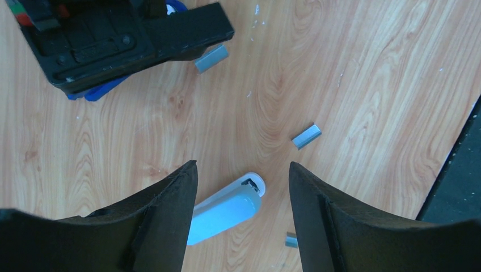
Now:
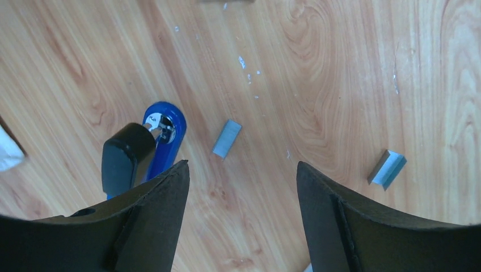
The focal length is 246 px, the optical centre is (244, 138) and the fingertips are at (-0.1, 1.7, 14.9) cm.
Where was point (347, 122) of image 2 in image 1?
[300, 90]
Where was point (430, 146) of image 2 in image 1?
[338, 133]
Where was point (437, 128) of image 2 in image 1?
[347, 122]
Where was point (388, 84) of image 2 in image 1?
[336, 77]
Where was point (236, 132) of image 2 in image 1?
[221, 57]
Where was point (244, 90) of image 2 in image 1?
[246, 30]
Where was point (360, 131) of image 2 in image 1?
[304, 101]
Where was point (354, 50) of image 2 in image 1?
[328, 44]
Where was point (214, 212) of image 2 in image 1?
[163, 116]
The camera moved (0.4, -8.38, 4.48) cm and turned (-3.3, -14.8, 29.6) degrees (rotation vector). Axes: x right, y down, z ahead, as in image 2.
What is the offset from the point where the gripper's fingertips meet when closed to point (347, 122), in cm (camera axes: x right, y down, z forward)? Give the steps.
In image 1: (300, 90)
Lens distortion: small
Without the rotation = (300, 90) rotated by (3.3, 14.8, -29.6) degrees = (332, 30)
Disparity in y = 30 - 122 = -92 px
Pixels from centre = 30 - 138 = -108 px
Depth = (focal length × move down - pixels from centre × move ahead) / disparity = (246 × (-8.38) - (-108) × 4.48) / (-92) = (-2061.48 - (-483.84)) / (-92) = -1577.64 / (-92) = 17.1 cm
Right of the camera = (x - centre x) × depth / focal length = (347 - 244) × 17.1 / 246 = 7.2 cm
Down from the camera = (y - centre y) × depth / focal length = (122 - 138) × 17.1 / 246 = -1.1 cm
Offset = (right, down, depth) - fingertips = (7.2, -1.1, 17.1) - (-0.1, 1.7, 14.9) = (7.3, -2.8, 2.2) cm
Between the fingers? no
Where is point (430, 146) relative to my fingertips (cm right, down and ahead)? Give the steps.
In image 1: (338, 133)
Lens distortion: small
Without the rotation = (338, 133) rotated by (3.3, 14.8, -29.6) degrees = (397, 47)
Disparity in y = 47 - 146 = -99 px
Pixels from centre = 47 - 138 = -91 px
Depth = (focal length × move down - pixels from centre × move ahead) / disparity = (246 × (-8.38) - (-91) × 4.48) / (-99) = (-2061.48 - (-407.68)) / (-99) = -1653.8 / (-99) = 16.7 cm
Right of the camera ≈ 12.8 cm
Down from the camera ≈ 0.6 cm
Offset = (right, down, depth) - fingertips = (12.8, 0.6, 16.7) - (-0.1, 1.7, 14.9) = (12.9, -1.1, 1.8) cm
Between the fingers? no
